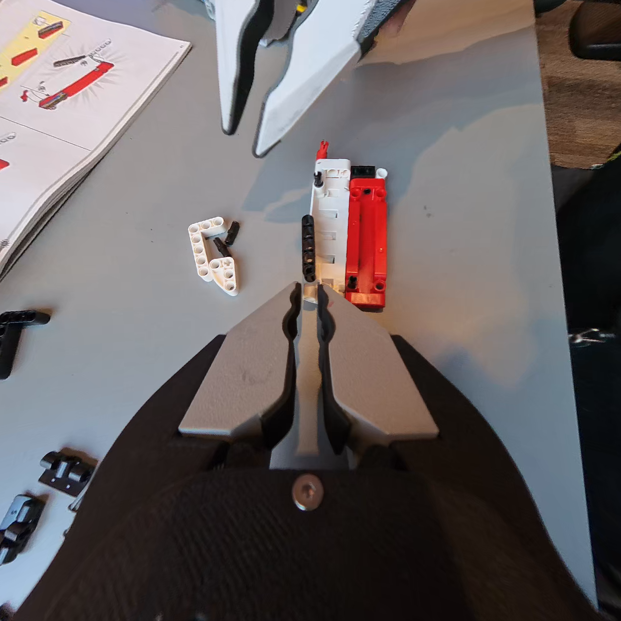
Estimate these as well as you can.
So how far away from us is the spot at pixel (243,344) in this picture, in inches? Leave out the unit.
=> 3.6
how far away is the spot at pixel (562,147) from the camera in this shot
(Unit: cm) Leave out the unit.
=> 101.2
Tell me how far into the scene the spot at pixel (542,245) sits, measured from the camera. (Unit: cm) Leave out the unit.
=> 16.6
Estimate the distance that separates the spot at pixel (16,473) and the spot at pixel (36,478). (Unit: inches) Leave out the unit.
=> 0.5
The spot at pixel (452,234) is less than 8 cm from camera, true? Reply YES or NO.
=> NO
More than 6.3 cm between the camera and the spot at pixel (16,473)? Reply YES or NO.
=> YES
